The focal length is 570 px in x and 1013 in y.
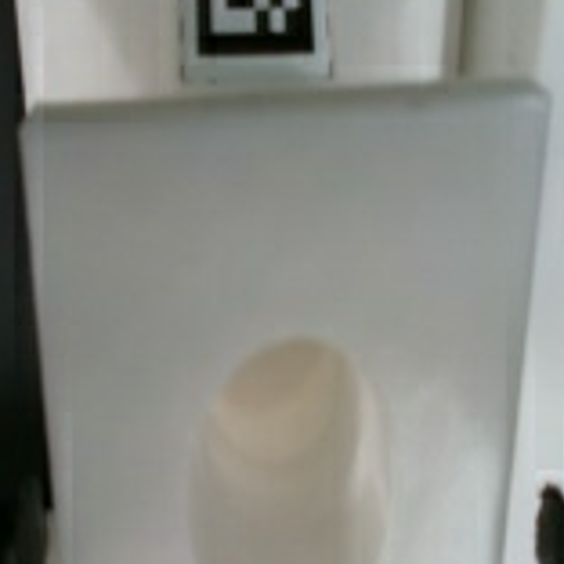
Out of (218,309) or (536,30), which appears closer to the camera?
(218,309)

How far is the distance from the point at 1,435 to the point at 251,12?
83 mm

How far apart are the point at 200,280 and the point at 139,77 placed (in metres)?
0.041

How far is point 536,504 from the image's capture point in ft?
0.383

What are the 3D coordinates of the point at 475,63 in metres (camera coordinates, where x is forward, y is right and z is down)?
(0.107, 0.036, -0.023)

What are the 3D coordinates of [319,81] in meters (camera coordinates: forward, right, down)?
(0.095, 0.006, -0.019)

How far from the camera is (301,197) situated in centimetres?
7.1

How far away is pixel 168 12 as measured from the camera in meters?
0.094

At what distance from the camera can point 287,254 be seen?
71 millimetres

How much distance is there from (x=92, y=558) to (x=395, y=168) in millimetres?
46

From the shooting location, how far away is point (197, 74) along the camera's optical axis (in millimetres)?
92

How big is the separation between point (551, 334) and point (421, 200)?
0.049m

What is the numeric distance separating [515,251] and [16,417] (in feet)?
0.355

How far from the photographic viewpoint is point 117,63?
3.76 inches

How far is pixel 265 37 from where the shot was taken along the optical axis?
95mm

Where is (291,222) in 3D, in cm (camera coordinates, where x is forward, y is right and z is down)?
(7.1, 0.1, -0.4)

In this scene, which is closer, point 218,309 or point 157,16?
point 218,309

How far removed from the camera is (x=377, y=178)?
7.2 cm

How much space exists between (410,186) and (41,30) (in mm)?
64

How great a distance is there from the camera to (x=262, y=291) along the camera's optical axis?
2.71 inches
